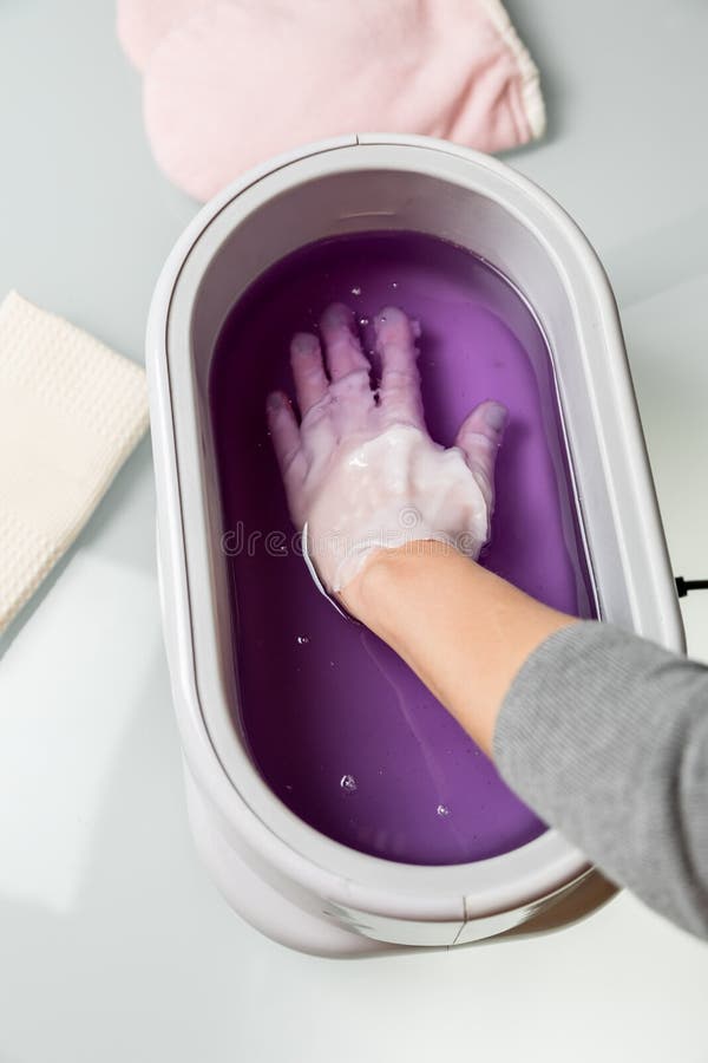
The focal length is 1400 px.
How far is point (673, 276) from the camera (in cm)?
95.4
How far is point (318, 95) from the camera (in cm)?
94.4
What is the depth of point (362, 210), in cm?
79.1
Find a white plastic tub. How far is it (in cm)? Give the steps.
Position in the image: (189, 525)
Edges: (342, 950), (413, 141)
Size in pixels = sqrt((413 - 342)^2 + (950 - 141)^2) = 812 px
Real size: about 41.0 cm
Depth = focal length * real size / size in pixels = 1400 * 41.0 / 812 = 70.7 cm
